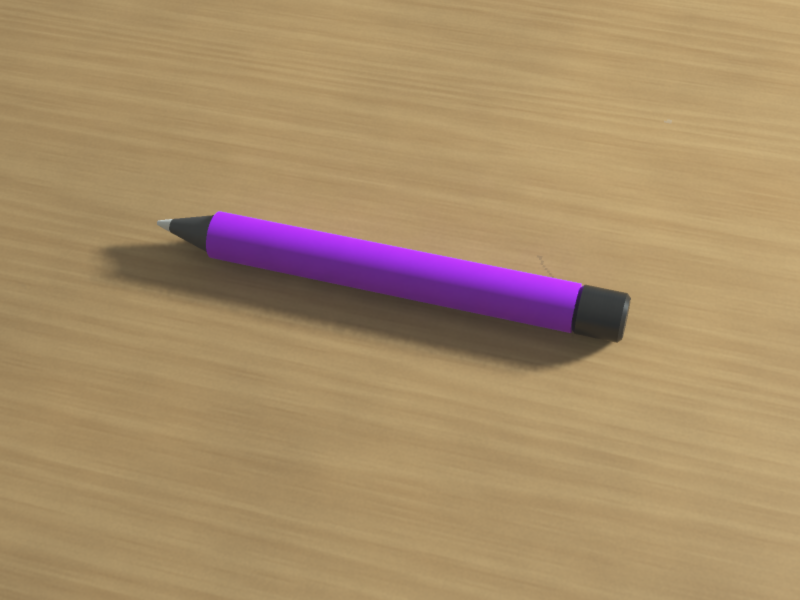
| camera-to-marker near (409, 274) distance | 31.1 cm |
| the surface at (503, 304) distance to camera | 30.6 cm |
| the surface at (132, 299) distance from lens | 32.5 cm |
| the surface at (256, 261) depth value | 32.2 cm |
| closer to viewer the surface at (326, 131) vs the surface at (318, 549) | the surface at (318, 549) |
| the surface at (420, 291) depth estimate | 31.1 cm |
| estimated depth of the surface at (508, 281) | 30.6 cm |
